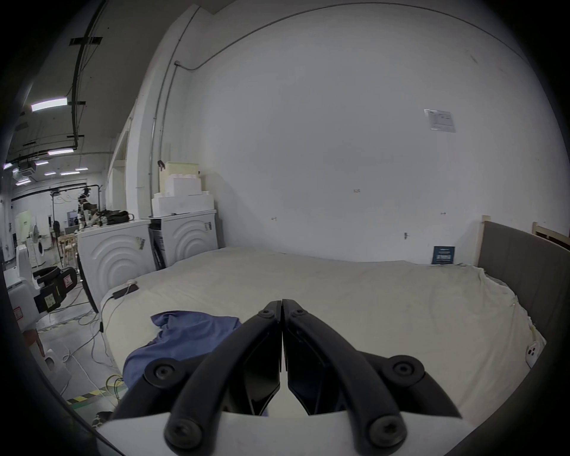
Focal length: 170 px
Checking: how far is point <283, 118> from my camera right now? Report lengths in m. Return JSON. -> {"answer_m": 1.17}
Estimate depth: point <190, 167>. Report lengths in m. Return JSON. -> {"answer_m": 1.43}
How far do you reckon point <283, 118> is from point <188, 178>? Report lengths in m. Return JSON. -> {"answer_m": 0.95}
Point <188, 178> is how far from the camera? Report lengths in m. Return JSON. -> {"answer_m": 1.27}
